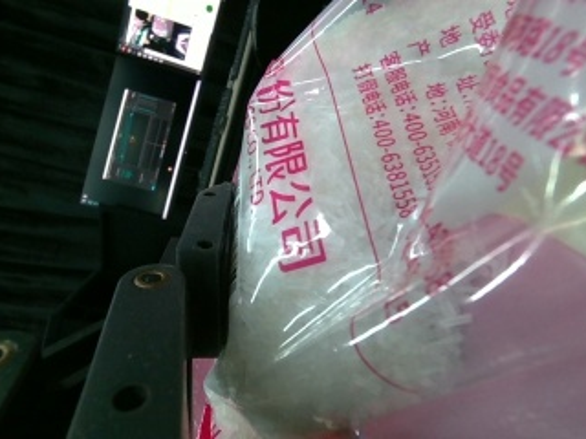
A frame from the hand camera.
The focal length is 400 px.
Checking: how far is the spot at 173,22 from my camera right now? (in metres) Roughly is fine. 1.65
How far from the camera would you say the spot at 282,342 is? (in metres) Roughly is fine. 0.08
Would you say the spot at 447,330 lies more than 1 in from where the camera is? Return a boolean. true
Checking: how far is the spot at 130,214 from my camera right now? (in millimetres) 1696
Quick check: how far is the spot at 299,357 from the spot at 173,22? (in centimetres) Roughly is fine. 187
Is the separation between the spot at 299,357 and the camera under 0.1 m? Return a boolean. true
